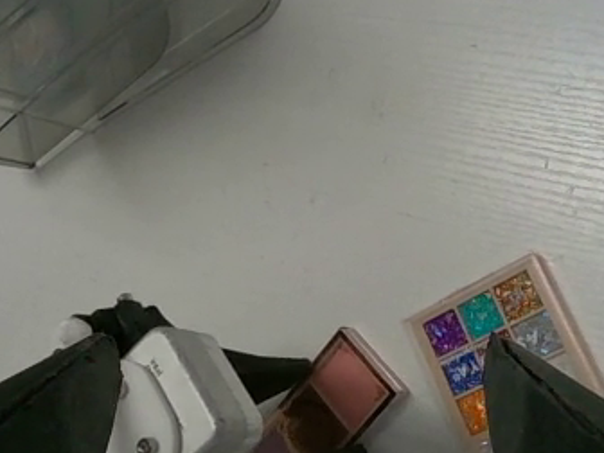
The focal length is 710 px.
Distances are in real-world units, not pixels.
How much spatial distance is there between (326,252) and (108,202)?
0.596 feet

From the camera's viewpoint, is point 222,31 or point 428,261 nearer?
point 428,261

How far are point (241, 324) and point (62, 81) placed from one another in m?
0.185

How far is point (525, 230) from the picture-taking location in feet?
1.017

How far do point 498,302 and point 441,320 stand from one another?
29mm

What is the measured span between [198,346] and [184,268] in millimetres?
225

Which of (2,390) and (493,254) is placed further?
(493,254)

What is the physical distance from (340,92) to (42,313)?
0.923ft

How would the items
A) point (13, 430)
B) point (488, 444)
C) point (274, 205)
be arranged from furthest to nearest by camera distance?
point (274, 205) → point (488, 444) → point (13, 430)

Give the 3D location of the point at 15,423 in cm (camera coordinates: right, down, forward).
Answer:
(-4.1, 2.8, 10.0)

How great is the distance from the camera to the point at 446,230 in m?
0.332

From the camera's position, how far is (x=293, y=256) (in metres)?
0.384

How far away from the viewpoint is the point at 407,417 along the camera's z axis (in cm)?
33.3

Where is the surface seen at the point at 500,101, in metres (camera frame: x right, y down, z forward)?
(0.091, -0.057, 0.324)

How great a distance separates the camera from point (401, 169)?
35.1cm

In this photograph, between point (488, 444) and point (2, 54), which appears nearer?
point (488, 444)

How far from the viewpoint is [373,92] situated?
1.199 ft

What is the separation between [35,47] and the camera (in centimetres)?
40.0

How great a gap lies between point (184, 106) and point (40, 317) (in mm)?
194

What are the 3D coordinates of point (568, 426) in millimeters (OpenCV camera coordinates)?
(37, 28, 95)

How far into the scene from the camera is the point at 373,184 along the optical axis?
0.360 m

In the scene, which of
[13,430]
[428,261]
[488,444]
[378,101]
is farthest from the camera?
[378,101]

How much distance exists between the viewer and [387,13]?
365mm
